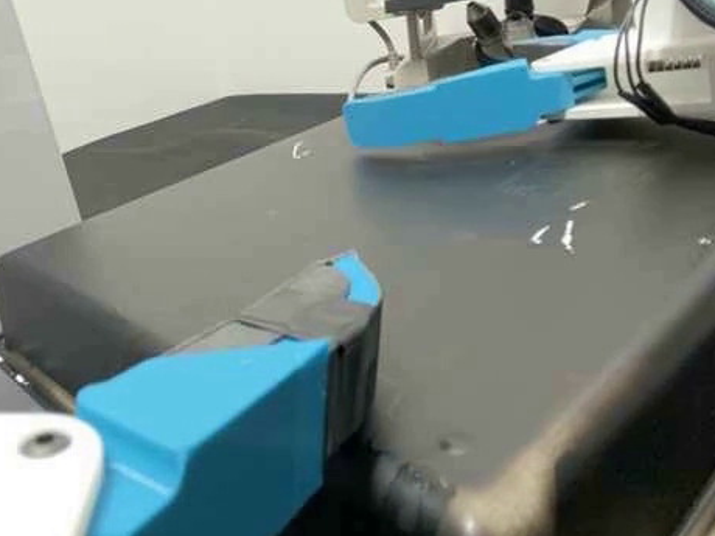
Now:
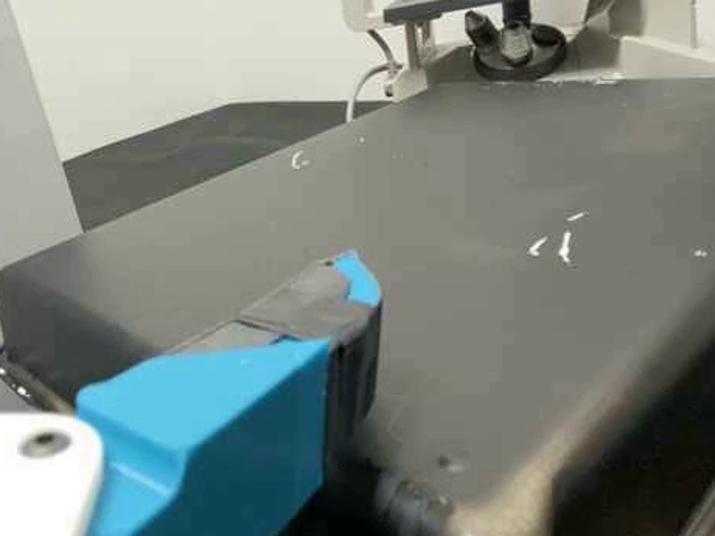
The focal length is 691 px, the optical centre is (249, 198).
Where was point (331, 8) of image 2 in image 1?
[332, 0]
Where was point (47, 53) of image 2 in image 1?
[47, 44]
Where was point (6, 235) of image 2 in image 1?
[7, 224]
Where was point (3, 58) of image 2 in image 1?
[4, 46]
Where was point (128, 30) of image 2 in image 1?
[128, 21]
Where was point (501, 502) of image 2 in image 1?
[502, 486]
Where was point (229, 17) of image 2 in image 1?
[229, 9]
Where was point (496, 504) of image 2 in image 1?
[498, 487]
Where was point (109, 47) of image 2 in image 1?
[109, 38]
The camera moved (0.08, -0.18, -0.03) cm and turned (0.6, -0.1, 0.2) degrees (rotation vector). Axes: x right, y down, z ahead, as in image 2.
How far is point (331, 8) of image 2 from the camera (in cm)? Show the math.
Match in image 1: (332, 0)
Lens distortion: small
Corrected for the turn = (332, 0) rotated by (-0.6, 0.1, -0.2) degrees = (332, 7)
Parallax in x = 332 - 331 = 1 px, too small to triangulate
Depth by eye ~ 104.9 cm
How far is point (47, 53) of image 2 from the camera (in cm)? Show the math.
Match in image 1: (47, 44)
Lens distortion: small
Corrected for the turn = (47, 44) rotated by (-0.6, 0.1, -0.2) degrees = (48, 52)
Parallax in x = 48 - 47 = 1 px, too small to triangulate
Depth by eye ~ 108.5 cm
